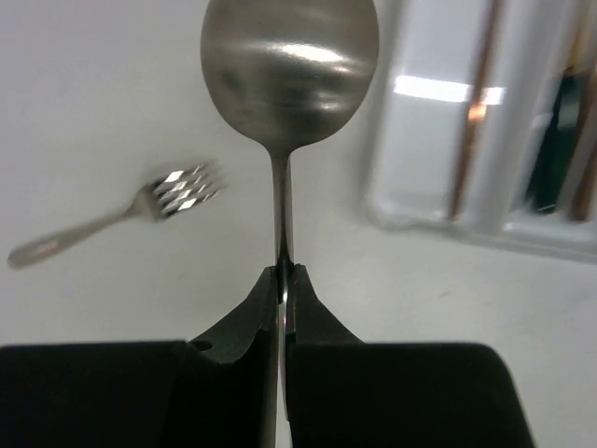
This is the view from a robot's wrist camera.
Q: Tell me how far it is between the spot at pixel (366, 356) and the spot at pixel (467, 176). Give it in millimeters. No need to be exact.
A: about 225 mm
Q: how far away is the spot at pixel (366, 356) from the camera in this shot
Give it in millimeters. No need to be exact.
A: about 33 mm
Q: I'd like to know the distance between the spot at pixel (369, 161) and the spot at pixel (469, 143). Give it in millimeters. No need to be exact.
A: about 61 mm
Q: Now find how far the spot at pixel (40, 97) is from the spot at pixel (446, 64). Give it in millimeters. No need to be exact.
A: about 266 mm
